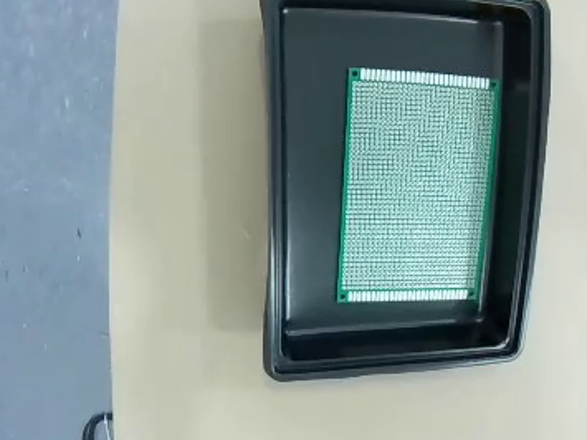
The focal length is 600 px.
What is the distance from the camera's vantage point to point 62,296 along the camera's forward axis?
1.184 metres

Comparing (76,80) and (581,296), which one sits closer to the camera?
(581,296)

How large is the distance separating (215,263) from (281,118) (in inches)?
3.25

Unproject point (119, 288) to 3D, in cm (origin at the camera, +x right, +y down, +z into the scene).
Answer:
(-8.8, 3.4, 29.2)

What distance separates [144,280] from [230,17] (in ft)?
0.447

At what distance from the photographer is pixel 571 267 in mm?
328

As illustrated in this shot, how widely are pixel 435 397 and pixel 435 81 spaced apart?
0.591ft

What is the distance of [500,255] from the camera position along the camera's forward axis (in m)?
0.304

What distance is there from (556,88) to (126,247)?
243 millimetres

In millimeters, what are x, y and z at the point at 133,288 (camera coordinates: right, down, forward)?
(-81, 34, 293)

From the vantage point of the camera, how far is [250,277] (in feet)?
0.985

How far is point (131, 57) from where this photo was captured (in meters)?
0.267

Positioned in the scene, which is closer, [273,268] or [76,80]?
[273,268]

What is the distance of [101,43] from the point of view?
1.072 m

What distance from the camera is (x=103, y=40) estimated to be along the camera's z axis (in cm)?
107.0

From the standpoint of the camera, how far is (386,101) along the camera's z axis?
287mm

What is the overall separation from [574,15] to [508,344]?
0.606ft

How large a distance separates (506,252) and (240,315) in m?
0.144

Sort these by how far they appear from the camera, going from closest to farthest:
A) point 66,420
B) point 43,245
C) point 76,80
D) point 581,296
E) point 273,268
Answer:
point 273,268
point 581,296
point 76,80
point 43,245
point 66,420

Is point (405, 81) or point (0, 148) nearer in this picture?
point (405, 81)

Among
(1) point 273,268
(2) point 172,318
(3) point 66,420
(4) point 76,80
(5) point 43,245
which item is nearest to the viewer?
(1) point 273,268

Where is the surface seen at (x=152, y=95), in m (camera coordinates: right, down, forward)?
(-0.066, -0.060, 0.273)

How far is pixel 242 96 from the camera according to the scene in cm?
27.8
